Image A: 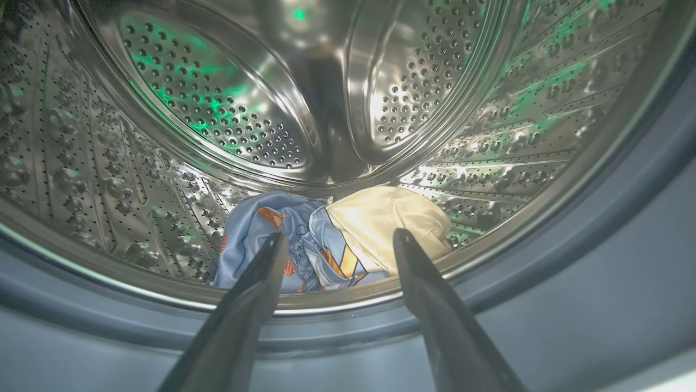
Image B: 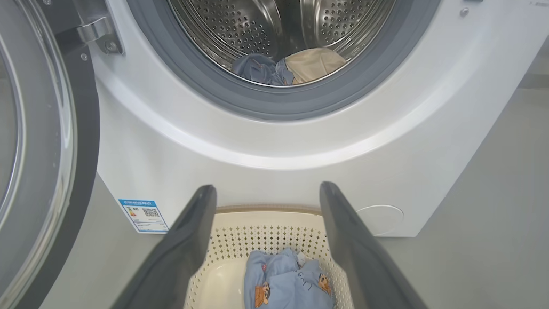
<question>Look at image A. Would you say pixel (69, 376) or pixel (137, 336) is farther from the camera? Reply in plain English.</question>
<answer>My answer is pixel (137, 336).</answer>
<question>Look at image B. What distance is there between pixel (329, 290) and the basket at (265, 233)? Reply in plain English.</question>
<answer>My estimate is 5.6 inches.</answer>
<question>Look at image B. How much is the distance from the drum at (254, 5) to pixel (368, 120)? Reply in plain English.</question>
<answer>I get 15.0 inches.</answer>
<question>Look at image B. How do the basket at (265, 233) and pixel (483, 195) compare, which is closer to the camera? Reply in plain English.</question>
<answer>The basket at (265, 233) sits closer.</answer>
